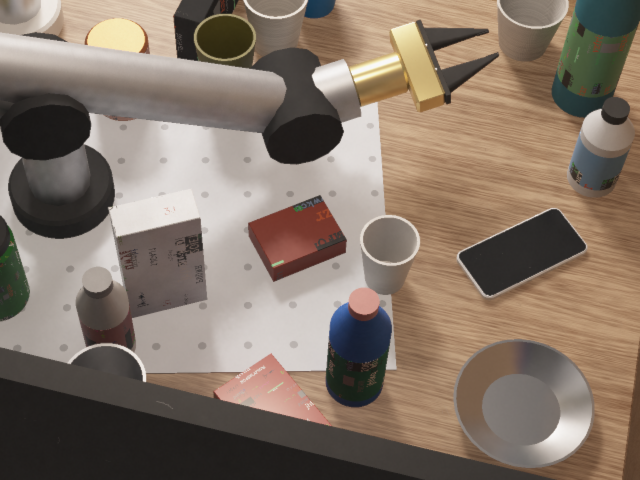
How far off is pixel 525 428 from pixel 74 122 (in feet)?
1.875

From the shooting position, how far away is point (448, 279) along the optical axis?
1483mm

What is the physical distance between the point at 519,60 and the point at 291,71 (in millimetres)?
351

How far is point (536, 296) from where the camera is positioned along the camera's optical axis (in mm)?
1475

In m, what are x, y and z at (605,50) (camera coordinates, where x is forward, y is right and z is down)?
(1.508, 0.331, -0.220)

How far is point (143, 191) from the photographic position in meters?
1.532

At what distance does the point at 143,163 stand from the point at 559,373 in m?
0.546

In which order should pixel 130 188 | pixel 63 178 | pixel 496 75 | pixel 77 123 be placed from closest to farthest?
pixel 77 123, pixel 63 178, pixel 130 188, pixel 496 75

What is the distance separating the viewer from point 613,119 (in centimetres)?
144.9

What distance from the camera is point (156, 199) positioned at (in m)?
1.325

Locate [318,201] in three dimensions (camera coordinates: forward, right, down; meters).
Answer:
(1.496, -0.002, -0.044)

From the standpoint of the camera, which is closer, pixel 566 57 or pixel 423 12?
pixel 566 57

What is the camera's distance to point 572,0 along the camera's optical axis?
2601 mm

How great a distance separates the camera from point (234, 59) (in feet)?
4.921

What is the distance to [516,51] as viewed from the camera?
164.4cm

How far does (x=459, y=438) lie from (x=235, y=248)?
33.7cm

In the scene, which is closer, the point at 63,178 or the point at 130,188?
the point at 63,178
